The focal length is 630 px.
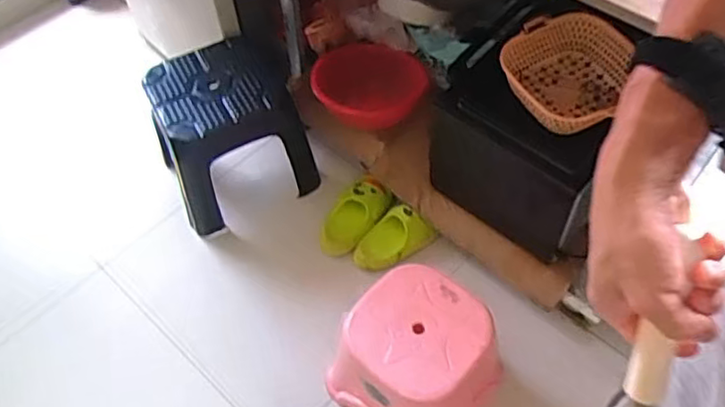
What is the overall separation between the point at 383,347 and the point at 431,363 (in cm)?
8.4

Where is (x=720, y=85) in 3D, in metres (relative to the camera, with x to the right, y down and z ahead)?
(0.201, -0.066, 0.355)

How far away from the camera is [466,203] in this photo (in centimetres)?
141.7

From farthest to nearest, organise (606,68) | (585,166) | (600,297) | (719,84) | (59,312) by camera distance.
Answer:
1. (59,312)
2. (606,68)
3. (585,166)
4. (600,297)
5. (719,84)

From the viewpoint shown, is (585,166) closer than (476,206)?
Yes

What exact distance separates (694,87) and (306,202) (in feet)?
3.989

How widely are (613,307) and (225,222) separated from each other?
45.93 inches

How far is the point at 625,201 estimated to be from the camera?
0.380 meters

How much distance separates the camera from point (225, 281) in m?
1.408

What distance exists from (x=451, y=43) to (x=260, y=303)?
2.349 ft

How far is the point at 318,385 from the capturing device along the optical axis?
1261 mm

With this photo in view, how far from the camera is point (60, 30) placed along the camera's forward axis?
195.8cm

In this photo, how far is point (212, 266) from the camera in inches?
56.25

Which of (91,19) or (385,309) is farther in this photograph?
(91,19)

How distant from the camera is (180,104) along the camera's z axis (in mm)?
1326

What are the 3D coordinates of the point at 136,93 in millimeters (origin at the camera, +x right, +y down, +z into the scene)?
(-729, -355, 2035)

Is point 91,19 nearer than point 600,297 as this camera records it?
No

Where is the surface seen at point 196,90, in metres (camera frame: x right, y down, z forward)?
(-0.353, -0.241, 1.347)

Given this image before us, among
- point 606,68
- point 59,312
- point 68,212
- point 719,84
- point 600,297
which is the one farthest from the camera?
point 68,212

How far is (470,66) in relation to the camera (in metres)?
1.216

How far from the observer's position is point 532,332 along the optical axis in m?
1.261

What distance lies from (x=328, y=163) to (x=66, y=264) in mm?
901

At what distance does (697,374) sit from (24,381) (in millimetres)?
1224
